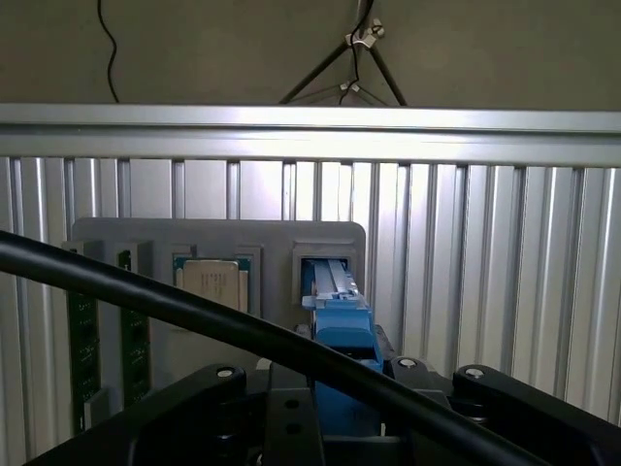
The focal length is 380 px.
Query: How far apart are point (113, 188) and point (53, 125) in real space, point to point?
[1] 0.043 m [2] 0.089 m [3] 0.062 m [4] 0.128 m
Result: 3
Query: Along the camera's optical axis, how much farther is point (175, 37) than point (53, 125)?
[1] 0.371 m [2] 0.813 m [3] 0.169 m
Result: 2
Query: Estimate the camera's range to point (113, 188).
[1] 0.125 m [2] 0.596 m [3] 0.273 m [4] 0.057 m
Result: 3
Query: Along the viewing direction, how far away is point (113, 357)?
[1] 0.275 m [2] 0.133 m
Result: 1
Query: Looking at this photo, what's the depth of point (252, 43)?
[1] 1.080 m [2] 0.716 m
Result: 1
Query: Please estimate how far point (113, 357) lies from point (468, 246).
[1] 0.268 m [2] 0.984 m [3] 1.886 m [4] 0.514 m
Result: 1
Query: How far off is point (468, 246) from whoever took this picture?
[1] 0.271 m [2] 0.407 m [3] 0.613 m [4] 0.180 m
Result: 1
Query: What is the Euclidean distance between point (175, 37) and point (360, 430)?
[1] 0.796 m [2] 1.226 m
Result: 2
